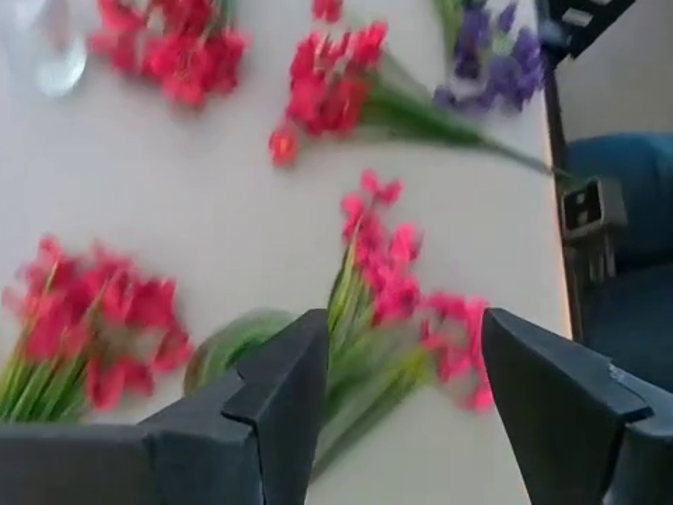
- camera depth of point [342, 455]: 30.1 centimeters.
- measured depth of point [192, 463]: 4.2 centimeters.
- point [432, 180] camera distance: 38.8 centimeters.
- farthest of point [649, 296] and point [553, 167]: Point [649, 296].
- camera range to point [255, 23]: 39.6 centimeters.
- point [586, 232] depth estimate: 37.1 centimeters.
